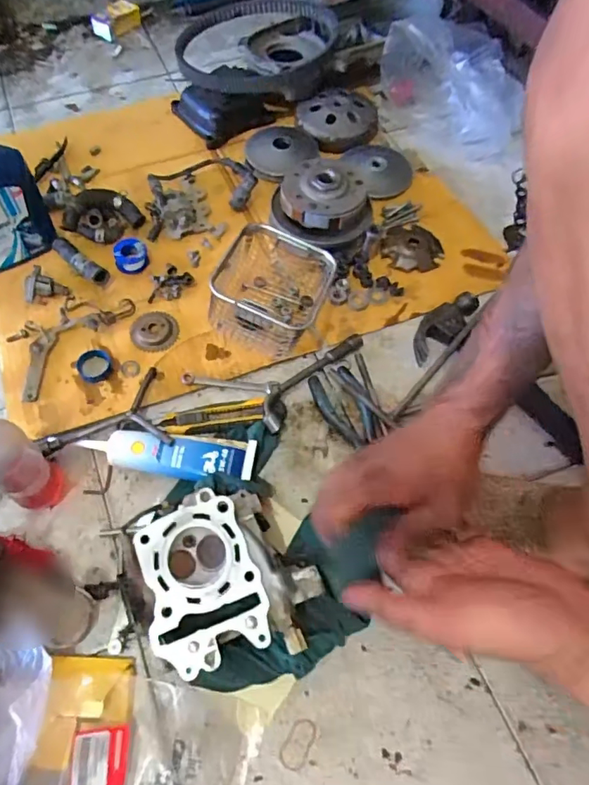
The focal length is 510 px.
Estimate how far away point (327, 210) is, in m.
0.67
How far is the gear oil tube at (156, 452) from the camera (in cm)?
55.8
